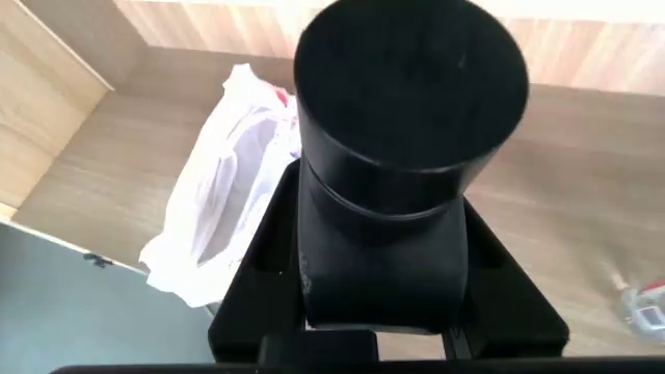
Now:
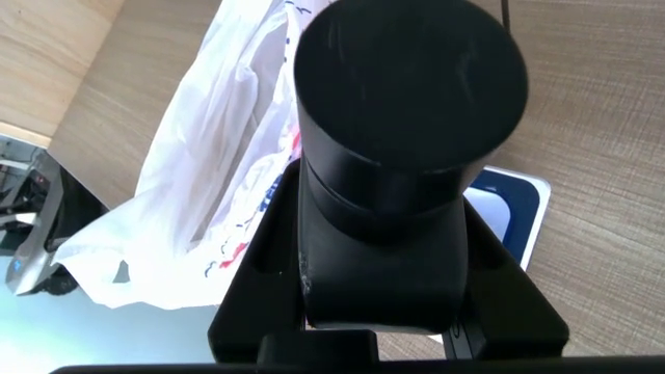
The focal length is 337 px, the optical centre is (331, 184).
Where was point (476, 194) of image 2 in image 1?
hidden
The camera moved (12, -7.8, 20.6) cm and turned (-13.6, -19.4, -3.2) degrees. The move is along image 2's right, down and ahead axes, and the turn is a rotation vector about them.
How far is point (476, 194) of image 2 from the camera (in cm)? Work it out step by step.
In image 1: hidden, so can't triangulate
Estimated depth: about 22.9 cm
